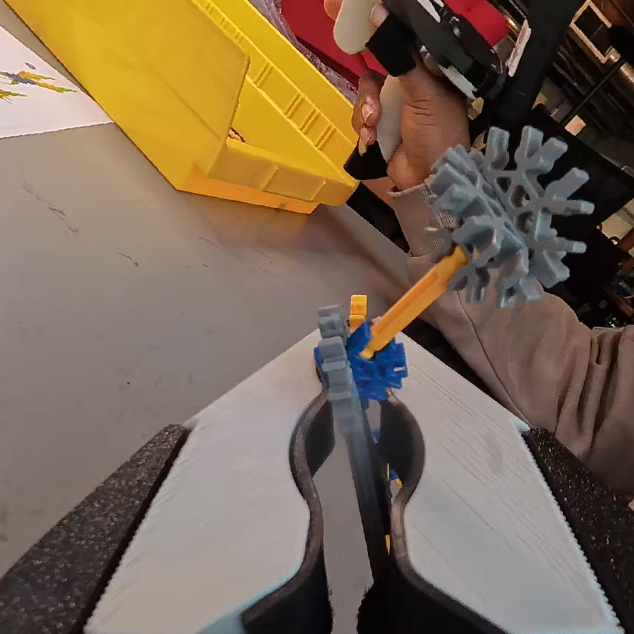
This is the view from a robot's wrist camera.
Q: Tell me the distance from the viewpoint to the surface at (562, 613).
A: 6 centimetres.
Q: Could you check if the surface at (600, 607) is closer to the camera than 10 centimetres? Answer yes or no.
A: Yes.
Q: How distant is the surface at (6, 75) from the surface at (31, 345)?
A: 24 centimetres.
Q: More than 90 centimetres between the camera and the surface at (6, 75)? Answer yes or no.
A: No.
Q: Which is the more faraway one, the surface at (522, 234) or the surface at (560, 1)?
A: The surface at (560, 1).
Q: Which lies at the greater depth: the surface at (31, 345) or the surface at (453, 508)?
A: The surface at (31, 345).
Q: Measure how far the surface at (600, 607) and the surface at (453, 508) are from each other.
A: 2 centimetres.
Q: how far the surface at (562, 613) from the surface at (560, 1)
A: 42 centimetres.
